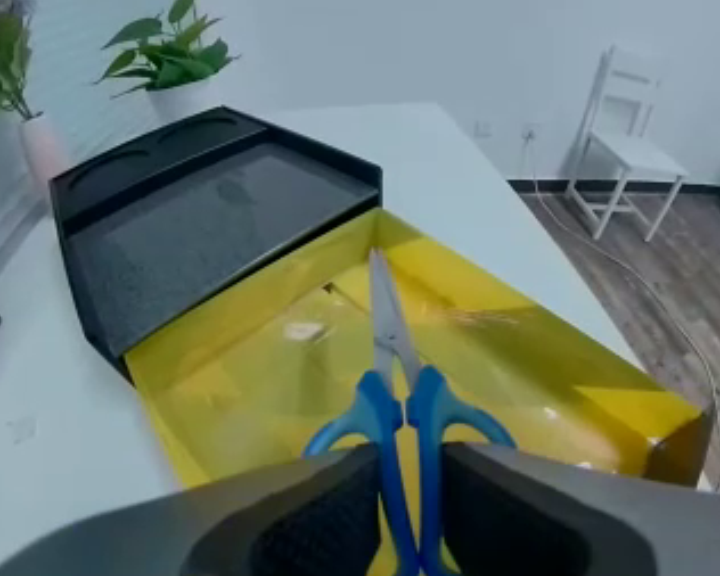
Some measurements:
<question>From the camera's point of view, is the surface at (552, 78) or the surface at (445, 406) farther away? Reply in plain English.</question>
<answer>The surface at (552, 78) is the farther one.</answer>
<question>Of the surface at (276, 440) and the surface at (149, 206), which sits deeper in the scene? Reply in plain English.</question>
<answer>The surface at (149, 206), I'd say.</answer>
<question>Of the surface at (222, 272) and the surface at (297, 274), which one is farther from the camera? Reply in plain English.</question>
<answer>Probably the surface at (297, 274).</answer>
